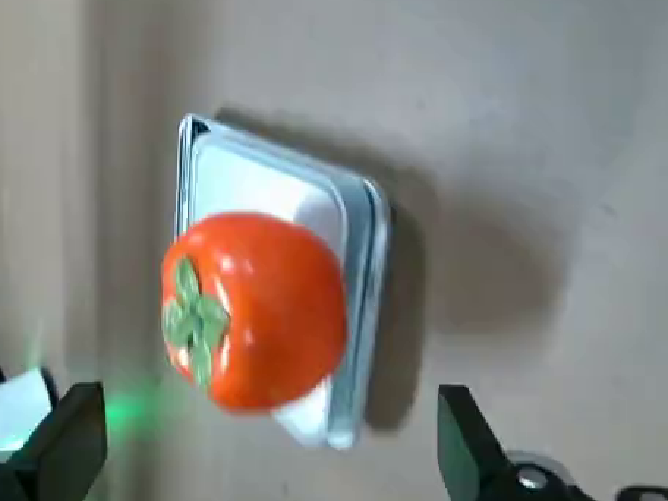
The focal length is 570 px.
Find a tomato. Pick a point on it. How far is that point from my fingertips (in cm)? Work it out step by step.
Where the fingertips would meet: at (275, 390), depth ≈ 15.6 cm
Tomato: at (254, 302), depth ≈ 20.7 cm
Ahead = object depth - fingertip depth = 20.7 - 15.6 = 5.1 cm
Right of the fingertips ≈ -1.1 cm
Down from the fingertips ≈ -1.4 cm
Straight-line distance = √(ahead² + right² + down²) = √(5.1² + (-1.1)² + (-1.4)²) = 5.4 cm
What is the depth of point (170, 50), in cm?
43.1
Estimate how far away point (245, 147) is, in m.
0.304
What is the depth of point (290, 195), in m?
0.272
